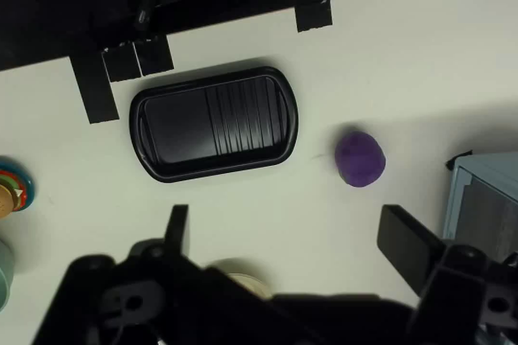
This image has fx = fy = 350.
<question>When carrying the purple plushie past obstacles, does the arm need less clearance than with the black tray located at 187,127?</question>
<answer>Yes.</answer>
<question>Say someone nudges the purple plushie straight toward the middle of the picture. Would it slide left or right?</question>
<answer>Left.</answer>
<question>The purple plushie is smaller than the black tray located at 187,127 in real life: false or true?</question>
<answer>True.</answer>
